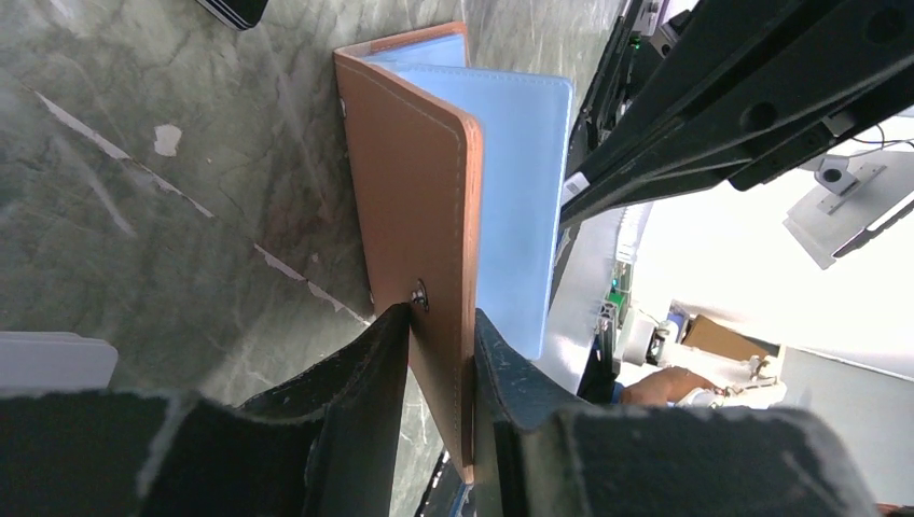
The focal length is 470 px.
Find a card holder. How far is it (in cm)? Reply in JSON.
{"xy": [455, 128], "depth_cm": 8.9}
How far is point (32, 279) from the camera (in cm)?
8.9
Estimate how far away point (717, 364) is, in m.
1.065
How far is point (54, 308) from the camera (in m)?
0.093
